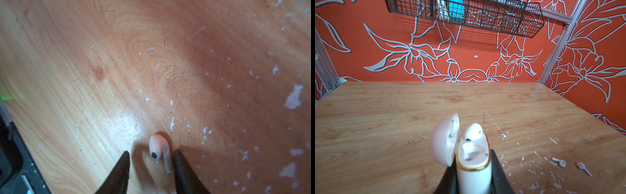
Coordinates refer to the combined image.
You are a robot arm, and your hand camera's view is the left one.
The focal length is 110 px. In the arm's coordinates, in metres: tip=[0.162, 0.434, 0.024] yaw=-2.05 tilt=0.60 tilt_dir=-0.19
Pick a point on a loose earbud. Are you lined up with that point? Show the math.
Loose earbud: pixel (157, 144)
Going straight down, the gripper lands at: (150, 154)
Gap right in the picture: about 0.007 m
Gap up in the picture: about 0.009 m
Picture right, in the arm's axes = (cos(yaw), sin(yaw)) = (cos(-2.05), sin(-2.05)) = (-0.461, -0.887)
Picture up, in the arm's axes = (-sin(yaw), cos(yaw)) = (0.887, -0.461)
Move = gap right * picture right + gap up * picture up = 0.007 * (-0.461, -0.887) + 0.009 * (0.887, -0.461) = (0.005, -0.010) m
Target = tip + move = (0.162, 0.434) + (0.005, -0.010) = (0.167, 0.424) m
Distance to move = sqrt(0.005^2 + (-0.010)^2) = 0.011 m
Lined up (within 0.02 m)? 0.011 < 0.02, so yes
